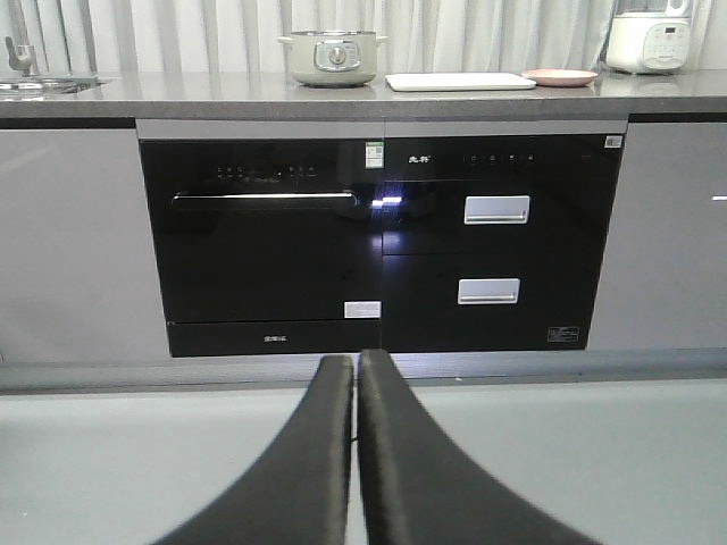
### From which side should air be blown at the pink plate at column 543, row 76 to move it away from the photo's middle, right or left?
left

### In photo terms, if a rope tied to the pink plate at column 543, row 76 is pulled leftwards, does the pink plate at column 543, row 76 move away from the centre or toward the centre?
toward the centre

